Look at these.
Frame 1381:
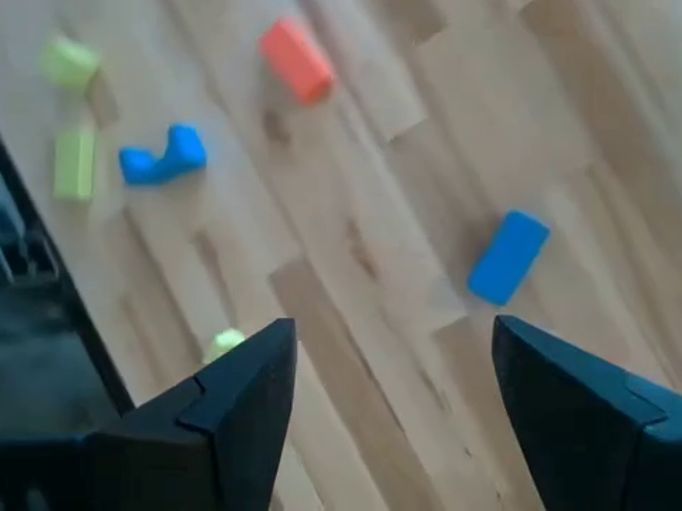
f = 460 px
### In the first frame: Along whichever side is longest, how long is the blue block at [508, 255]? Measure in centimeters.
6.6

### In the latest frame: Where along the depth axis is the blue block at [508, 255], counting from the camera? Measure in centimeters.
31.4

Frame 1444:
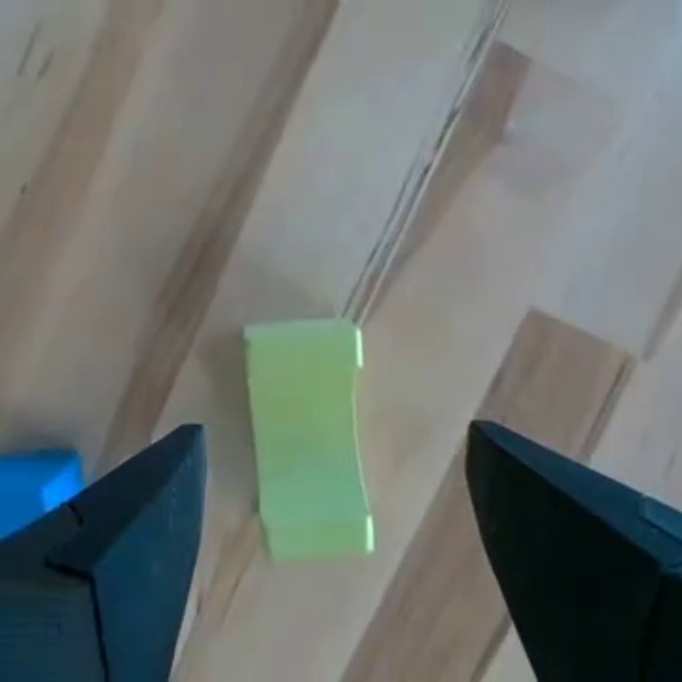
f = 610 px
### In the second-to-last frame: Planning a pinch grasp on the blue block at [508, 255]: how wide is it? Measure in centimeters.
3.2

